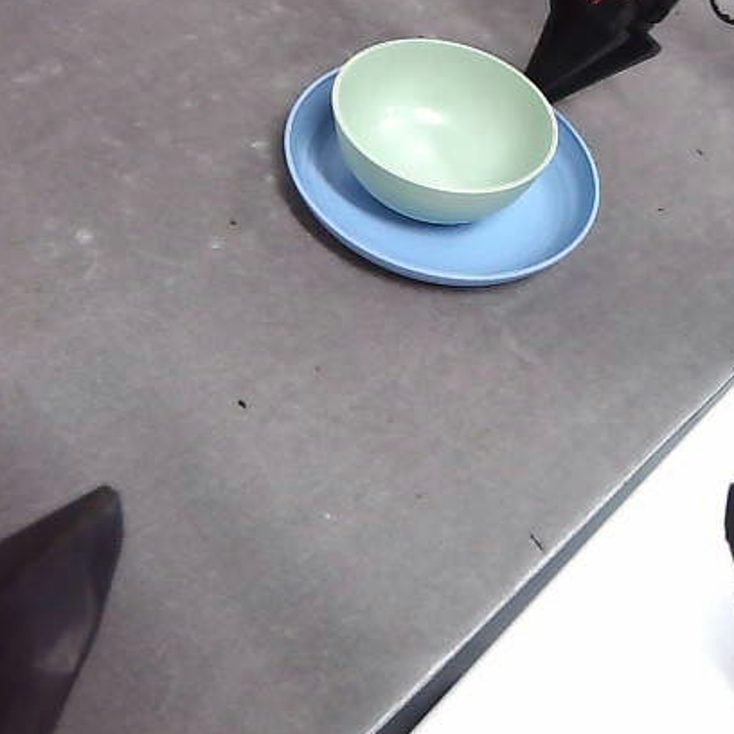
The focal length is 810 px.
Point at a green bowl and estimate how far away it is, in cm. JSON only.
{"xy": [447, 135], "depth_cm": 54.3}
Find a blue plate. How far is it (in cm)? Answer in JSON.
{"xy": [508, 245], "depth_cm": 49.6}
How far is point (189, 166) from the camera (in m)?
0.49
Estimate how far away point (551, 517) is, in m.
0.40
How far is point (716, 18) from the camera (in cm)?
72.7
